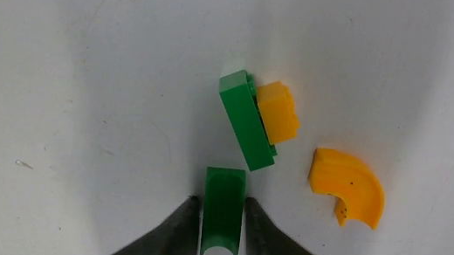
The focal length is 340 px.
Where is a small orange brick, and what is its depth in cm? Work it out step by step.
Position in the image: (278, 111)
Opposite edges: (270, 82), (286, 140)
Apparent size = sqrt((286 - 270)^2 + (140 - 82)^2) = 60 px
Physical size: about 2.1 cm
Depth = focal length * physical size / apparent size = 340 * 2.1 / 60 = 11.9 cm
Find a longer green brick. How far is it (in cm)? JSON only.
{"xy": [245, 120], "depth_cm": 11.3}
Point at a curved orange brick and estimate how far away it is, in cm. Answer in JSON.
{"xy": [348, 184], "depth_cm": 13.6}
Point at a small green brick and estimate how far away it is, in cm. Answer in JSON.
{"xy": [224, 227], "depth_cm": 14.3}
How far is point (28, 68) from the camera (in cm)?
11.8
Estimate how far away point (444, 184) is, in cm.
14.4
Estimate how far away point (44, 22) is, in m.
0.111
